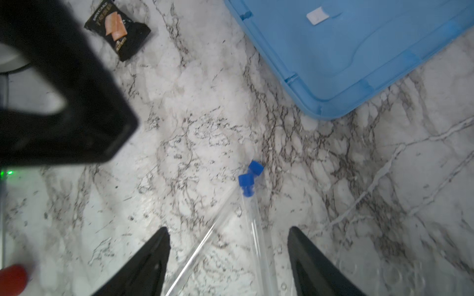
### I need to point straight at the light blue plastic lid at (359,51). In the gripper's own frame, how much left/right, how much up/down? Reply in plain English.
The alignment correction needed for the light blue plastic lid at (359,51) in the gripper's frame is 17 cm to the right and 9 cm up.

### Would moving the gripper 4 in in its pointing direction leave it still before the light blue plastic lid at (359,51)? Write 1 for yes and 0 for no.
1

